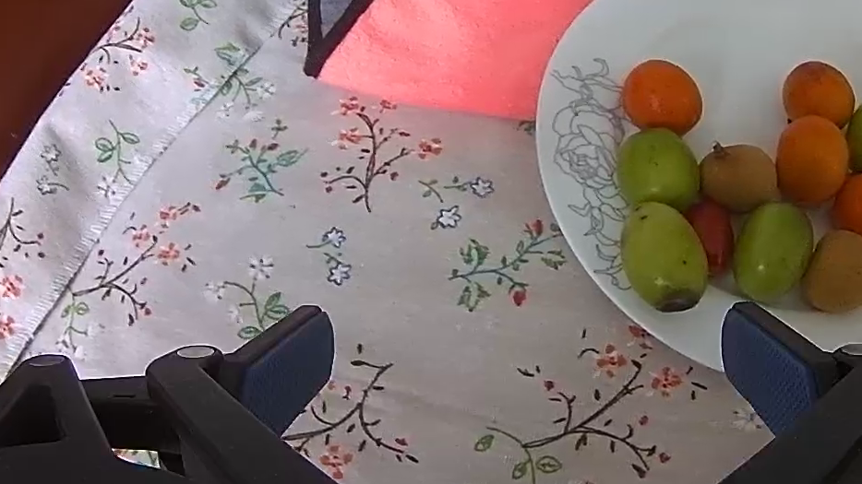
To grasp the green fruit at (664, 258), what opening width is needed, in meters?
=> roughly 0.026 m
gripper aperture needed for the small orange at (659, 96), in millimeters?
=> 31 mm
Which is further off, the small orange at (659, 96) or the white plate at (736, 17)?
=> I'd go with the white plate.
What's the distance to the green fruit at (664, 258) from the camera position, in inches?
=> 8.4 in from the camera.
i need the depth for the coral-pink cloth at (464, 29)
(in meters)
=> 0.297 m.
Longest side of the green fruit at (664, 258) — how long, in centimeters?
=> That's around 3.7 cm.
